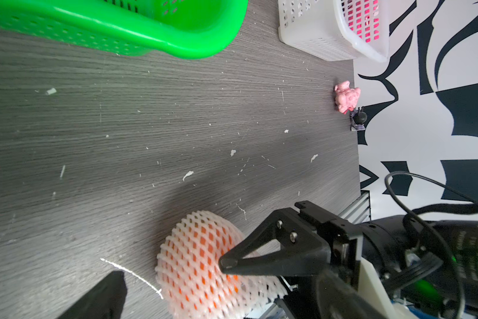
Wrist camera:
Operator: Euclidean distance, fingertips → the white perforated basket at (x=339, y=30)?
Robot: About 31.2 cm from the white perforated basket at (x=339, y=30).
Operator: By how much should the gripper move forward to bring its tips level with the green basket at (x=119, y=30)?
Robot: 4.6 cm or so.
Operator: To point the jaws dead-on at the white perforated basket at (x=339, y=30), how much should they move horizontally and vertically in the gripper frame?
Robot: The in-plane displacement from the gripper axis to the white perforated basket at (x=339, y=30) amounts to 15.8 cm right and 12.4 cm up.
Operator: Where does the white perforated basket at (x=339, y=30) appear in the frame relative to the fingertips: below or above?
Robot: The white perforated basket at (x=339, y=30) appears above the fingertips in the frame.
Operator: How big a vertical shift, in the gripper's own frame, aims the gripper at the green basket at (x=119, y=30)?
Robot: Estimate: 10.1 cm up.
